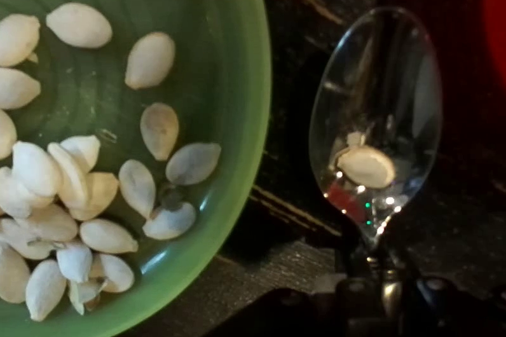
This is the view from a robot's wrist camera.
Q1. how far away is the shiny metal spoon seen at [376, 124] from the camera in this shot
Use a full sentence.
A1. The distance between the lens and the shiny metal spoon seen at [376, 124] is 14 cm.

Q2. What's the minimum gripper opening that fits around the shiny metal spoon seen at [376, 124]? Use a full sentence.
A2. The width across the shiny metal spoon seen at [376, 124] works out to 4 cm.

